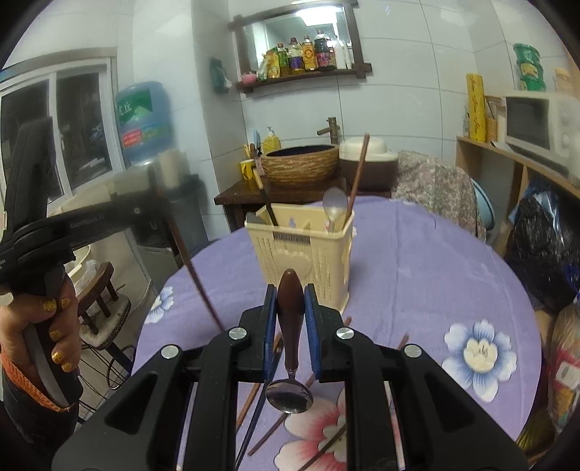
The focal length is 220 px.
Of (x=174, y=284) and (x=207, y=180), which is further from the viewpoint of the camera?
(x=207, y=180)

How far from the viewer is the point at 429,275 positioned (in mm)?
360

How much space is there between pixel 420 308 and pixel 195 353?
0.350 meters

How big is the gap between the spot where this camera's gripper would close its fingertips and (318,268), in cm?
16.4

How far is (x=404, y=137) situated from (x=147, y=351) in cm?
138.9

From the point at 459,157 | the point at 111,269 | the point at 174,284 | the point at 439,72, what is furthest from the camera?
the point at 459,157

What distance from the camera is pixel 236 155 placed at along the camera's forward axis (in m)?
1.195

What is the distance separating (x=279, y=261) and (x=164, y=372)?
0.869 feet

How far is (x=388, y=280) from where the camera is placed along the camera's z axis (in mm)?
376

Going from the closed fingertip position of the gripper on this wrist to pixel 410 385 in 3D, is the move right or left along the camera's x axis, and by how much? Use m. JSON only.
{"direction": "right", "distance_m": 0.035}

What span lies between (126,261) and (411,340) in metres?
1.305

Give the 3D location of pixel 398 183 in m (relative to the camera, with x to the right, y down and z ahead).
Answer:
(0.439, -0.205, 0.815)

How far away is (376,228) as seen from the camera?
53.4 cm

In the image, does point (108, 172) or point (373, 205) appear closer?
point (373, 205)

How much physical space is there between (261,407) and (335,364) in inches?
9.10

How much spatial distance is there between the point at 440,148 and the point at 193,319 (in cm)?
139.3

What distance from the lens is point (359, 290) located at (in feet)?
1.212

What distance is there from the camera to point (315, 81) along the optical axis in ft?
3.367

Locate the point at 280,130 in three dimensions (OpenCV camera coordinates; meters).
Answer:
(-0.059, -0.617, 1.229)

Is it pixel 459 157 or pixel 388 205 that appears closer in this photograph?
pixel 388 205

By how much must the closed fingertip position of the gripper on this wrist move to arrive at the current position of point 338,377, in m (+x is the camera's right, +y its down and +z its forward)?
(0.015, 0.012, -0.066)

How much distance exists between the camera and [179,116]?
0.907 metres

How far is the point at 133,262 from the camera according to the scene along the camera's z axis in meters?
1.037

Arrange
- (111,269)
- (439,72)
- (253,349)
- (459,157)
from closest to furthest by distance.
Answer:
1. (253,349)
2. (111,269)
3. (439,72)
4. (459,157)

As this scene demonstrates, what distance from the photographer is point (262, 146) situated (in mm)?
1230

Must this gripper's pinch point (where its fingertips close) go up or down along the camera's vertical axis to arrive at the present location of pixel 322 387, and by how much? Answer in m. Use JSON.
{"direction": "down", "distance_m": 0.156}

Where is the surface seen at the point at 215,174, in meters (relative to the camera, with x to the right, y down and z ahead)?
(-0.368, -0.293, 1.027)
